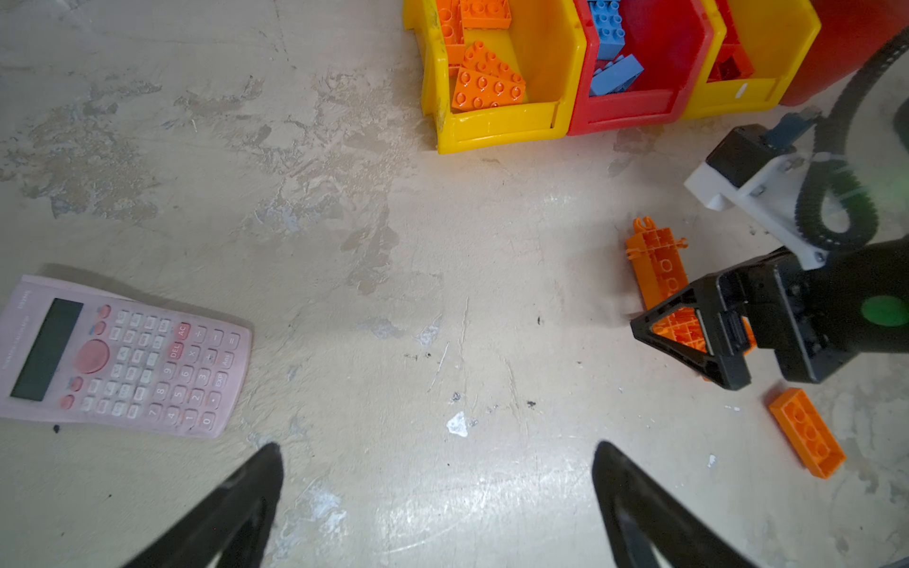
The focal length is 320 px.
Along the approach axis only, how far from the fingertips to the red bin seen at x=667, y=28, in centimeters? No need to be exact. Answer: 29 centimeters
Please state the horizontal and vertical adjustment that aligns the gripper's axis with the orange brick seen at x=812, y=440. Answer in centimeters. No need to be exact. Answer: right: 33 centimeters and down: 16 centimeters
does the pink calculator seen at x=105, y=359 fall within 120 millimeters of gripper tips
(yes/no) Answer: no
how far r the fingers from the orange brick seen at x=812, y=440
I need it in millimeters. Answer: 385 millimeters
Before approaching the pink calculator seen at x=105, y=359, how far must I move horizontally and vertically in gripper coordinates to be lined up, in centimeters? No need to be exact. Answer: left: 22 centimeters and down: 6 centimeters
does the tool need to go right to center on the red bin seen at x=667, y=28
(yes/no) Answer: yes
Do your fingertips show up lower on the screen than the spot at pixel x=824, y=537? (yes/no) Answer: no
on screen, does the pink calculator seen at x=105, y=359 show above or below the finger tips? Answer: above
